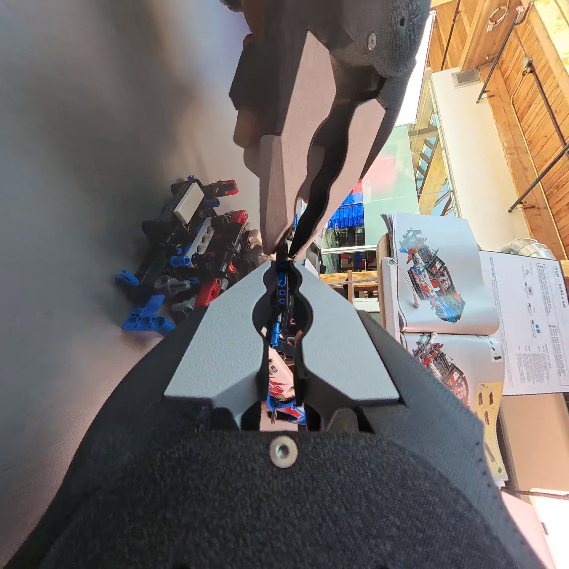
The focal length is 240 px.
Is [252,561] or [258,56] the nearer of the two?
[252,561]

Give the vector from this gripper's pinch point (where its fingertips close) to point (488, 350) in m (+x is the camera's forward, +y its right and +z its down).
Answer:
(0.276, 0.365, 0.133)

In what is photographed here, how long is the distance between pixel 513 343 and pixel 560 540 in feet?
0.984

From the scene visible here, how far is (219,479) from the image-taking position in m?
0.046

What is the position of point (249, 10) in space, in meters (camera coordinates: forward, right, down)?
(0.119, -0.017, -0.136)

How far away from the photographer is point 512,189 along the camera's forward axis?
12.298 feet

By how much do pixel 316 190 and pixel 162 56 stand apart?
0.396ft

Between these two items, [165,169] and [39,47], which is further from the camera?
[165,169]

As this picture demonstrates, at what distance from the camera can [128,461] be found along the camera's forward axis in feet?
0.168

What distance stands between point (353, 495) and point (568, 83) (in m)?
4.861

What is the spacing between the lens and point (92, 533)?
0.129ft

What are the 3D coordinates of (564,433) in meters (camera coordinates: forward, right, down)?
(2.507, 2.946, 1.564)

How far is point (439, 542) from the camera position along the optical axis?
0.039 m

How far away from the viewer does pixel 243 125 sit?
134 millimetres

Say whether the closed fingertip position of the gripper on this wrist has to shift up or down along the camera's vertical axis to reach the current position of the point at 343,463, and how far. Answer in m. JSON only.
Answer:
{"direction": "down", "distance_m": 0.050}

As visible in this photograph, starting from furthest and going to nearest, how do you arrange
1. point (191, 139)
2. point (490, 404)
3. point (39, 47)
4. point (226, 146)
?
point (490, 404) → point (226, 146) → point (191, 139) → point (39, 47)

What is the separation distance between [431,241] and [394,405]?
1.678ft

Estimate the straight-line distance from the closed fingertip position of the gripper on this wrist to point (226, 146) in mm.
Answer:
130

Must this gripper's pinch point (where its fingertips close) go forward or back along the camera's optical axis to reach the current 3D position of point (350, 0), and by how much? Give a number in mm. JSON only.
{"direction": "back", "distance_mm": 52}

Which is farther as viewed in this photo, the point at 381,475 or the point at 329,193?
the point at 329,193

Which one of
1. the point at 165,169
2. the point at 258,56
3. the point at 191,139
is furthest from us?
the point at 191,139

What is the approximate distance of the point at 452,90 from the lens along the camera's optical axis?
15.324 feet

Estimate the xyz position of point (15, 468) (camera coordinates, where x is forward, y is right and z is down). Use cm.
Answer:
(7.5, -8.4, 5.7)

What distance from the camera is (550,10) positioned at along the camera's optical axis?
3102mm

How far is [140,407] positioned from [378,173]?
5670 mm

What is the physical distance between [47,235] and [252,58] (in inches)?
4.78

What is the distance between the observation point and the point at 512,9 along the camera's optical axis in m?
3.870
